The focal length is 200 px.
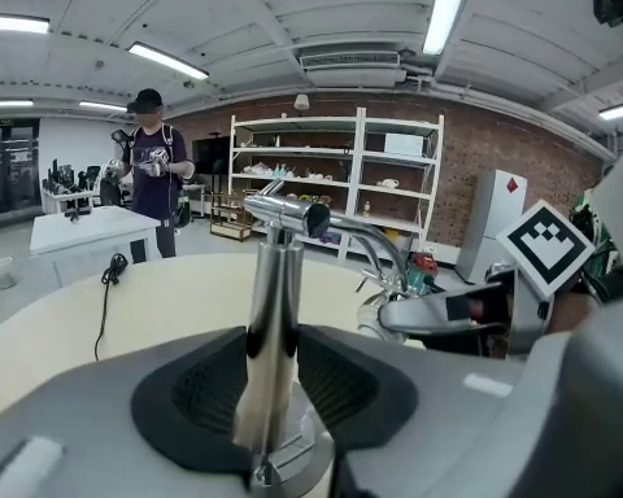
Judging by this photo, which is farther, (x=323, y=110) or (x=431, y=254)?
(x=323, y=110)

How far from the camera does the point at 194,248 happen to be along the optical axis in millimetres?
2381

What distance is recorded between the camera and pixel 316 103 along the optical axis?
2.866 meters

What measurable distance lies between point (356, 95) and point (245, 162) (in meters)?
2.323

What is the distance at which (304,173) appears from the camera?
10.531 ft

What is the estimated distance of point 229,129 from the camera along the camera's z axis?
3.410m

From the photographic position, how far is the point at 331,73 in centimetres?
217.3

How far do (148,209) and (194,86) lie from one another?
2.795 m

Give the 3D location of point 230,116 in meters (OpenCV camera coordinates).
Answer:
(-1.610, -2.817, 3.316)

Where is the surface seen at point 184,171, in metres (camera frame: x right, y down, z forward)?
(-0.893, -0.555, 1.141)

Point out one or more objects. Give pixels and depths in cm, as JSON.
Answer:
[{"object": "person", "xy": [153, 171], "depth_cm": 90.6}, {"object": "upright post", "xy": [274, 335], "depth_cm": 8.2}]

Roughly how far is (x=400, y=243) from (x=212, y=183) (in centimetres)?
370.3

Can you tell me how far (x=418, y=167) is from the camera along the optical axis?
9.086 feet

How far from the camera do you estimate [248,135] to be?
126.31 inches

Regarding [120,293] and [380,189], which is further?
[380,189]

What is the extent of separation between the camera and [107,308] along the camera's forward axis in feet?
0.846

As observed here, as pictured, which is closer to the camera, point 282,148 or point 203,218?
point 282,148

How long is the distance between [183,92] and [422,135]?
4868 mm
